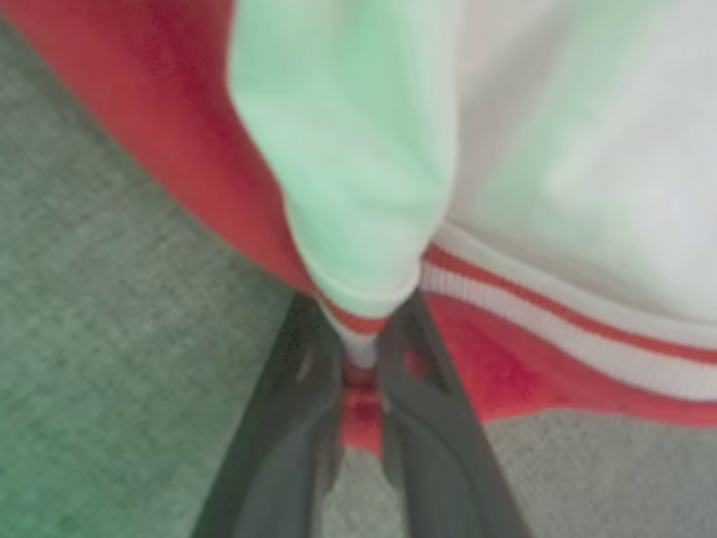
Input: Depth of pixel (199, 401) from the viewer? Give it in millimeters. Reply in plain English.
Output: The camera is 88 mm from pixel (199, 401).
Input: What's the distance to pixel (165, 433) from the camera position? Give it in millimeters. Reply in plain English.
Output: 87 mm or so.
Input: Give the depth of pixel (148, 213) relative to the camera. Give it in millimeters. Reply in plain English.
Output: Estimated at 78 mm.
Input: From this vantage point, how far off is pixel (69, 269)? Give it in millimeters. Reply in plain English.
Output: The depth is 76 mm.
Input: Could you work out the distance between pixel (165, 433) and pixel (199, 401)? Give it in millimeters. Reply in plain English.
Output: About 5 mm apart.
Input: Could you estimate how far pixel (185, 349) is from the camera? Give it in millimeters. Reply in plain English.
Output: Its depth is about 85 mm.
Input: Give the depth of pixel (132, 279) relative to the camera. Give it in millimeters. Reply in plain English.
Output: It's about 79 mm away.
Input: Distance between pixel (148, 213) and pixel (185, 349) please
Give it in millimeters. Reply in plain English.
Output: roughly 18 mm
